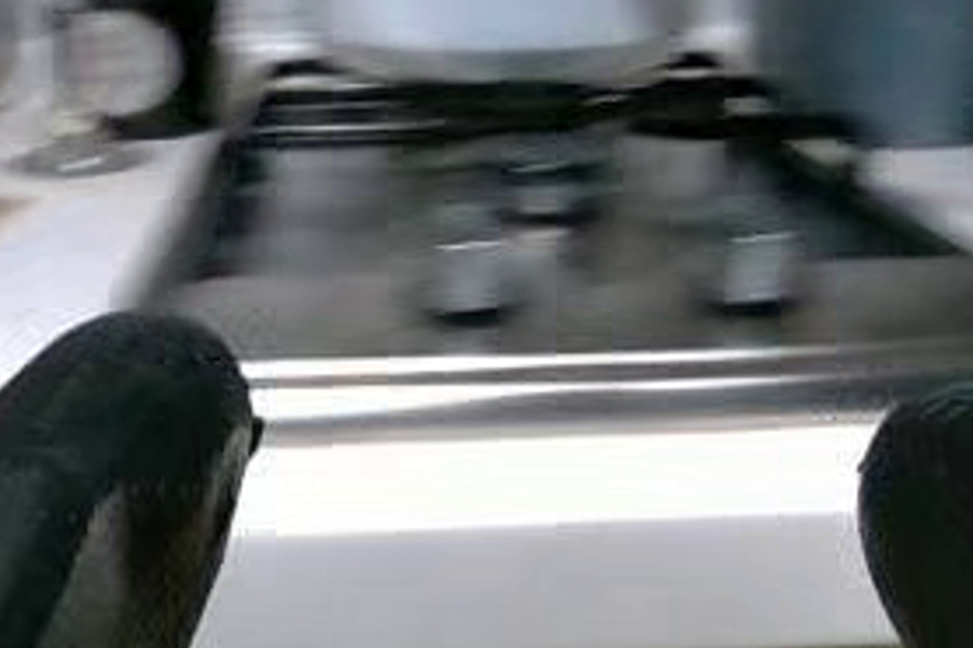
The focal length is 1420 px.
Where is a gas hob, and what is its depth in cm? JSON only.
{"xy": [470, 253], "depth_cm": 37.5}
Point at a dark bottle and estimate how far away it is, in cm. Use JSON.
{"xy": [152, 19], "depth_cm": 71.9}
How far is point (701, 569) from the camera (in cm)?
31.1
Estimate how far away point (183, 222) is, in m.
0.50
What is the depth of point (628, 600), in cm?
31.3
